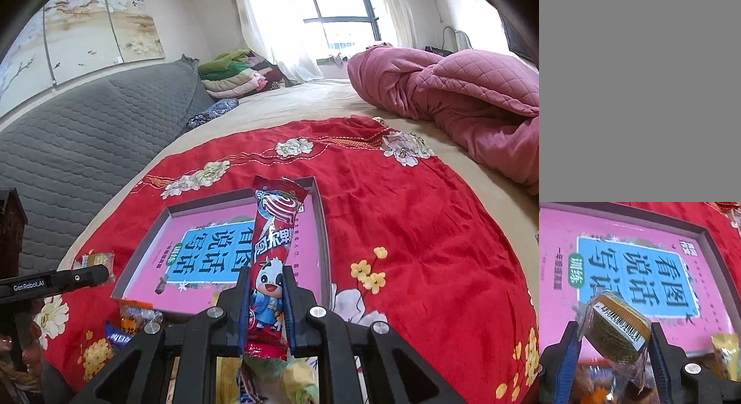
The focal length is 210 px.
Tell me if the small gold-green wrapped snack located at (617,330) is nearer to the camera than 71 millimetres.
no
Tell me if the pink book located at (558,285) is nearer to the camera than 110 millimetres.
no
Tell me if the yellow-green pack located at (728,354) is nearer to the camera than 500 millimetres.
yes
Tell me if the spot at pixel (613,355) is nearer to the camera than 150 millimetres.
yes
Tell me if the spot at pixel (658,339) is nearer to the camera than 50 millimetres.
no
Tell me if the spot at pixel (693,372) is nearer to the camera than 40 millimetres.
no
What's the range from the camera to the spot at pixel (641,271)? A rough figure will do. Write numbers in words.
two hundred eighty-seven millimetres
What distance is the spot at pixel (628,202) from the camera at? A rough figure will do. Write numbers in words.
three hundred forty-eight millimetres
